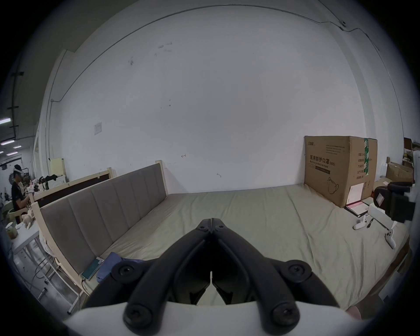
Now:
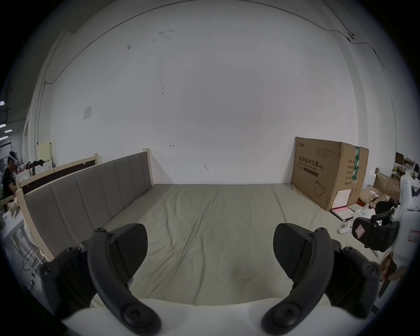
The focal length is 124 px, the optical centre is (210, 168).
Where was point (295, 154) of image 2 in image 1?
[305, 153]
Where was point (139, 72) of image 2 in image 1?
[145, 86]
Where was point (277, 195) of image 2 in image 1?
[291, 197]
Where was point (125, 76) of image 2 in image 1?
[131, 91]
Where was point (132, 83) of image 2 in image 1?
[139, 97]
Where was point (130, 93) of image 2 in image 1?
[139, 108]
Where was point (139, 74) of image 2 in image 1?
[145, 89]
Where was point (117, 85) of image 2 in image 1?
[125, 100]
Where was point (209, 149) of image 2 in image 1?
[220, 156]
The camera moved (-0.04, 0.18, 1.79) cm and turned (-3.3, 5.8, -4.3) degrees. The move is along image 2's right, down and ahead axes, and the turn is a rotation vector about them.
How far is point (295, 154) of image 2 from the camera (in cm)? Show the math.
In image 1: (305, 153)
Lens distortion: too large to triangulate
Estimated depth ~ 109.6 cm
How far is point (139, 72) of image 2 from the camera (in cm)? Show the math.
In image 1: (145, 86)
Lens distortion: too large to triangulate
Estimated depth ~ 96.5 cm
